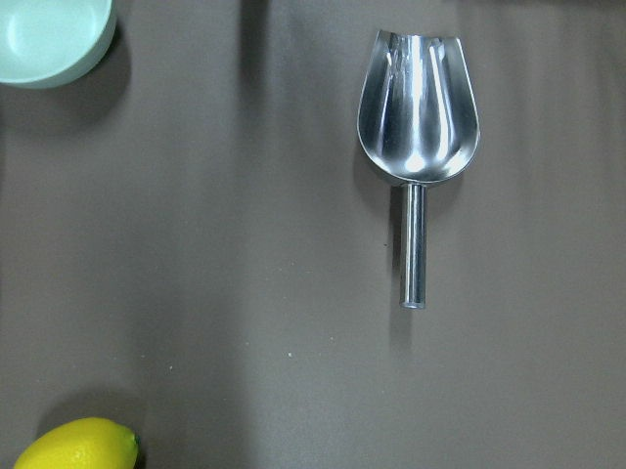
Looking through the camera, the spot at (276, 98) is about 388 mm away.
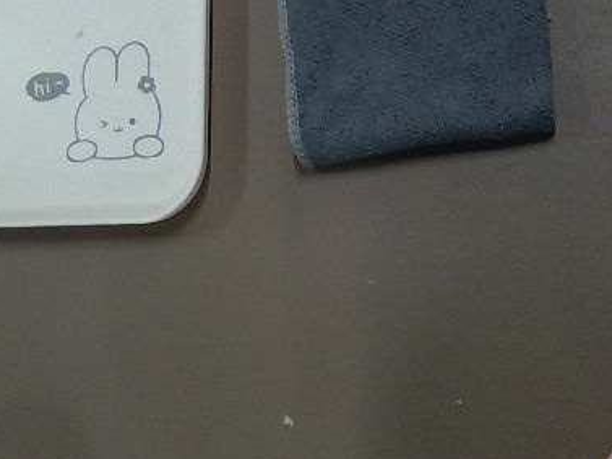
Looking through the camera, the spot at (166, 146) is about 399 mm away.
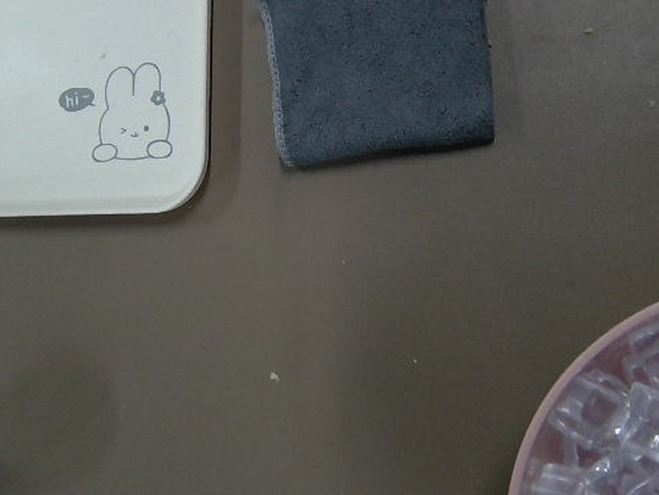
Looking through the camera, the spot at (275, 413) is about 363 mm away.
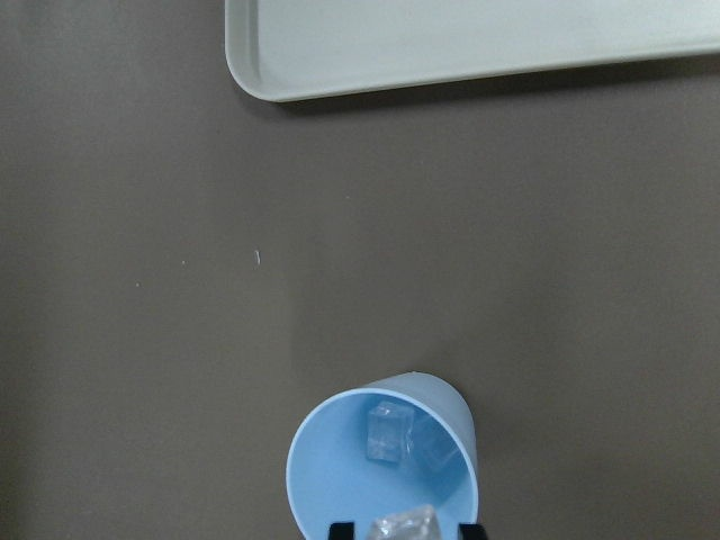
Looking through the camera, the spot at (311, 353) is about 297 mm away.
